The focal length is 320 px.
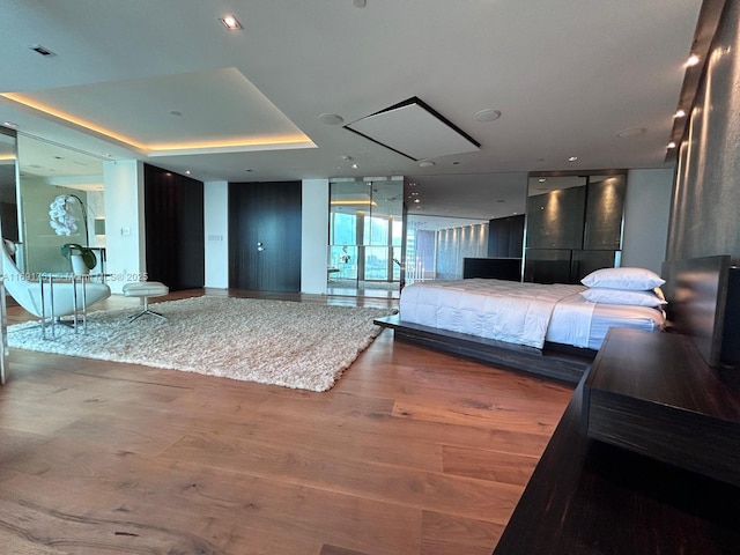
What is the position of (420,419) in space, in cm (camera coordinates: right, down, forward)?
(28, 78, 176)

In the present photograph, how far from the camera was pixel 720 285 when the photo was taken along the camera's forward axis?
3.59 ft

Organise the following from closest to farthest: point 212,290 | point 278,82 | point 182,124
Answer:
point 278,82, point 182,124, point 212,290

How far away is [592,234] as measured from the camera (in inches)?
228

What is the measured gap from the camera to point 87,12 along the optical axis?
7.02ft

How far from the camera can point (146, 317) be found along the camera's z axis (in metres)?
3.96

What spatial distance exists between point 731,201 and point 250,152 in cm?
537

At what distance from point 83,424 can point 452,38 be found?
323cm

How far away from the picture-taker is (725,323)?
42.6 inches

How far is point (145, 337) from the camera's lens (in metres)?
3.12

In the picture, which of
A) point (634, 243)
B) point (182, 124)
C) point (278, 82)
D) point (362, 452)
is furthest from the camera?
point (634, 243)

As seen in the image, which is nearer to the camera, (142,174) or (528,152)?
(528,152)

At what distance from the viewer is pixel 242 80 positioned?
3301 millimetres

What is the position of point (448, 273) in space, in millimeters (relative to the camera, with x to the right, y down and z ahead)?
(3667, -190, 14977)

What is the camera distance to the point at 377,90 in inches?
116

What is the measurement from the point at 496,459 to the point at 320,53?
113 inches

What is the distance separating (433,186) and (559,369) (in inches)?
229

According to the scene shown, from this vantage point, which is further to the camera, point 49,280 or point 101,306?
point 101,306

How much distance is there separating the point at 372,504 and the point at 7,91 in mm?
5104

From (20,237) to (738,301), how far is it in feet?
24.5

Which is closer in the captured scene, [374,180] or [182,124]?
[182,124]

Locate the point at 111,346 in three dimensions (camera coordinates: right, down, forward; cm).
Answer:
(-229, 61, 283)

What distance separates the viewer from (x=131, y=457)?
1.39 m
